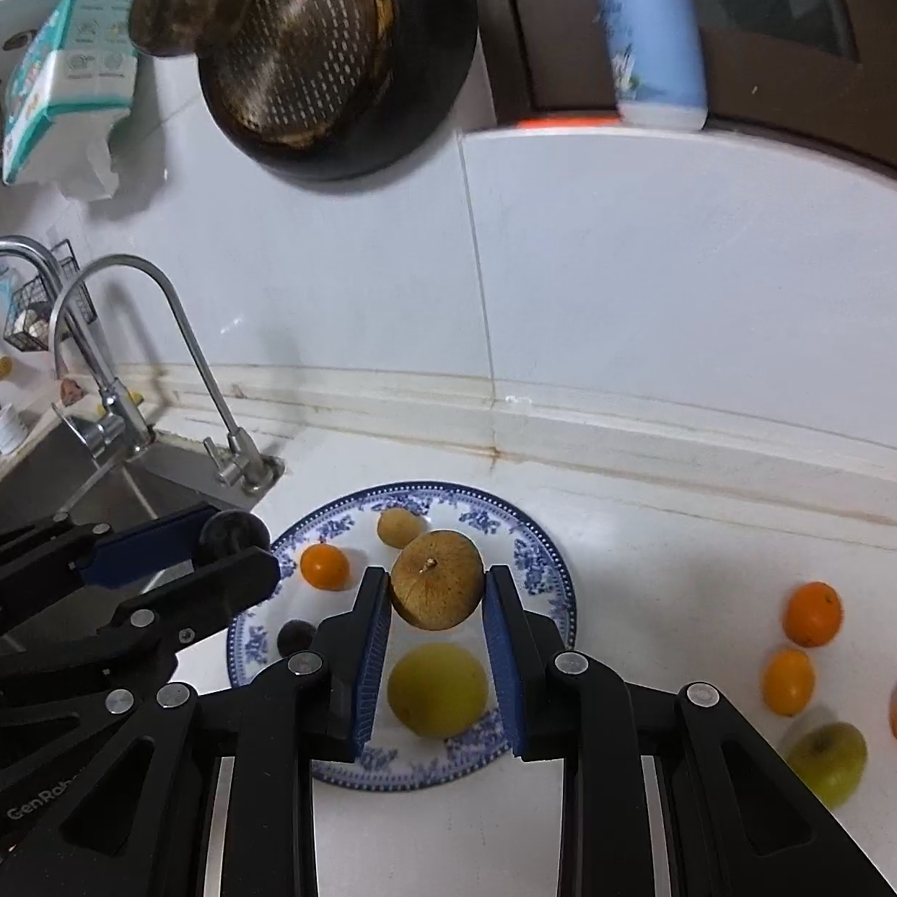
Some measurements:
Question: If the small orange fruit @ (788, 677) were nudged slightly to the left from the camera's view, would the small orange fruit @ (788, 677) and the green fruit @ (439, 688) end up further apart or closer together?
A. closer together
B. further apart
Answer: A

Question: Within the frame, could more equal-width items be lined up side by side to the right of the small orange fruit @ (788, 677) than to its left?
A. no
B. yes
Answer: A

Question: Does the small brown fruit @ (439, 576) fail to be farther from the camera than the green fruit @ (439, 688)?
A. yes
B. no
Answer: A

